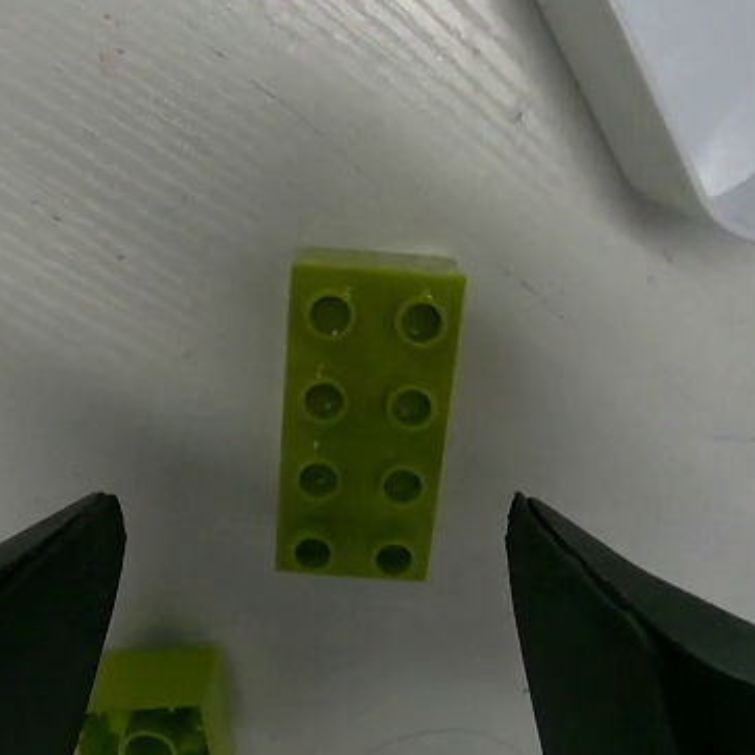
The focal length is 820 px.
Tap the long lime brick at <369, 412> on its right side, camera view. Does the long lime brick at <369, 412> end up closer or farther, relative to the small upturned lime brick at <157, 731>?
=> closer
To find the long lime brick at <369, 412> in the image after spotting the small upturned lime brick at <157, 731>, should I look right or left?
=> right
